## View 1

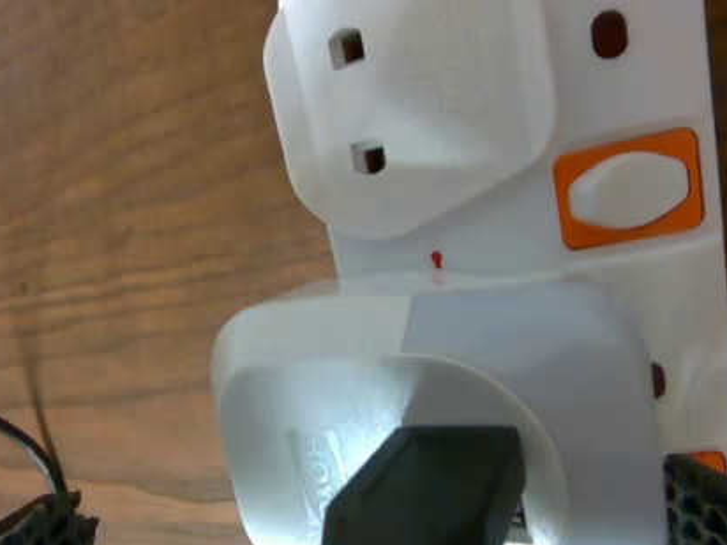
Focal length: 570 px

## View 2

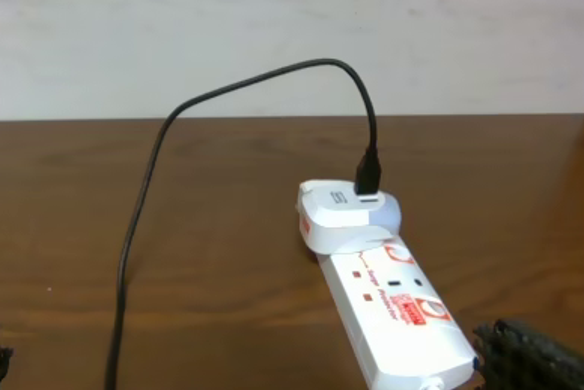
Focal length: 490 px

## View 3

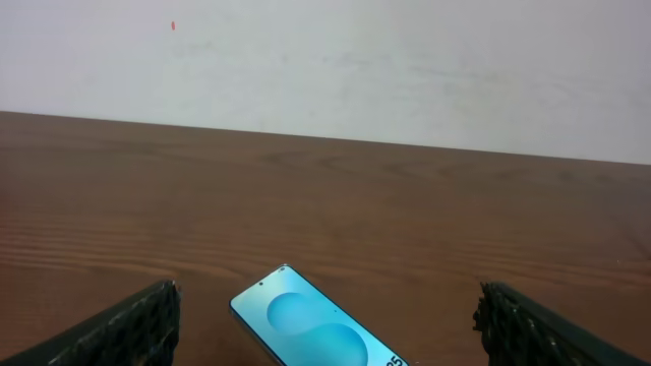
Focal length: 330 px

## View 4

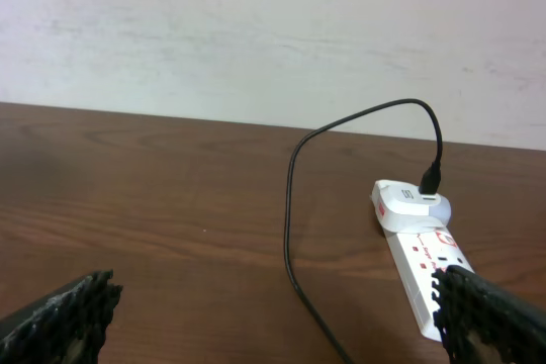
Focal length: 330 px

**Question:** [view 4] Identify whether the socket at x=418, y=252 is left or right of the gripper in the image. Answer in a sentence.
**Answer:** With the gripper as reference, the socket at x=418, y=252 sits to the right.

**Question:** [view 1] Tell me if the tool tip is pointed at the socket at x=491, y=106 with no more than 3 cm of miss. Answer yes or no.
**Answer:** No.

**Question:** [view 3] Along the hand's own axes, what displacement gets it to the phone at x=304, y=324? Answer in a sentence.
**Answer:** Along the gripper's own axes, the phone at x=304, y=324 is offset from the fingertips by 1.9 cm left, 14.8 cm down and 11.8 cm forward.

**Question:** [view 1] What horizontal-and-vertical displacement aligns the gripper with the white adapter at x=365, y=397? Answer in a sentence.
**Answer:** Aligning the claw with the white adapter at x=365, y=397 in the tool frame takes 0.3 cm right and 2.9 cm up.

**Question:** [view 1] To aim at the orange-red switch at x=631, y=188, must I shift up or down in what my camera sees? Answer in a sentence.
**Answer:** In the gripper's camera frame, the direction toward the orange-red switch at x=631, y=188 is up.

